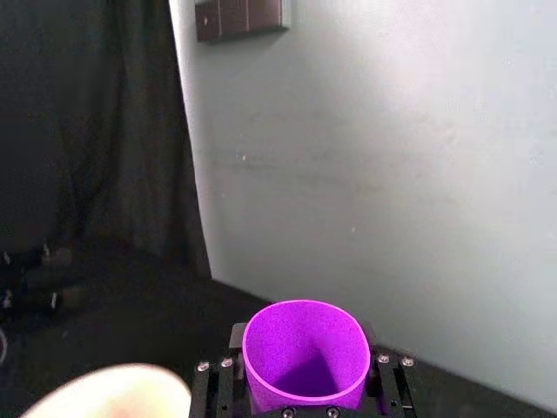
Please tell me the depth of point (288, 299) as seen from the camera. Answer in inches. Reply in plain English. Relative to the camera, point (288, 299) sits at a depth of 36.9 inches.
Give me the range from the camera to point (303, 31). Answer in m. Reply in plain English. From the lens, point (303, 31) is about 0.727 metres away.
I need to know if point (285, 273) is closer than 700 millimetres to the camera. no
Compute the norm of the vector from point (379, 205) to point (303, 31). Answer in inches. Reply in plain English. Taking depth into account, point (379, 205) and point (303, 31) are 15.9 inches apart.
